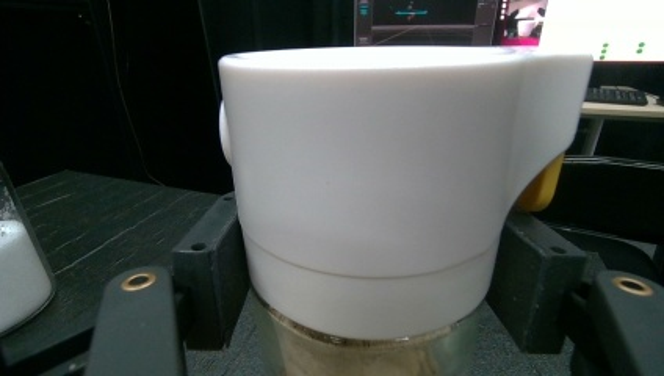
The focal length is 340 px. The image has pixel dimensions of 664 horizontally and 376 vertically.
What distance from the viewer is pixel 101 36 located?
1116 mm

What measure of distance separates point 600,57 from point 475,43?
0.54 meters

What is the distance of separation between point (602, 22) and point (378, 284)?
1921 millimetres

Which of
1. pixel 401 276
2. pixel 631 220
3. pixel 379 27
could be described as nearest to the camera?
pixel 401 276

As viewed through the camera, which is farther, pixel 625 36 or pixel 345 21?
pixel 345 21

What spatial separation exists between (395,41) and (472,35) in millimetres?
387

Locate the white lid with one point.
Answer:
[376,180]

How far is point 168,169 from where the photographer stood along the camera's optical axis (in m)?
1.29

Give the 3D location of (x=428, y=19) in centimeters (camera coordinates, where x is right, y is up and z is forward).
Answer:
(50.5, 87.7, 174.9)

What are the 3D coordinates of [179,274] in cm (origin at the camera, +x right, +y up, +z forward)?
(-3.2, -1.8, 7.1)

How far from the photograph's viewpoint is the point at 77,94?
1182mm

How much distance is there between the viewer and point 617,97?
49.29 inches

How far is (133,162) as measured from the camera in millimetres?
1301

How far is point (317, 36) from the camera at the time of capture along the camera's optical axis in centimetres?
219.6

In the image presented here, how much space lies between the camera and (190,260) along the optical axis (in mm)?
70

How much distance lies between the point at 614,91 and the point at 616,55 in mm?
208

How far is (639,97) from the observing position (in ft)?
4.07

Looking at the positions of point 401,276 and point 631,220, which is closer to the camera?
point 401,276
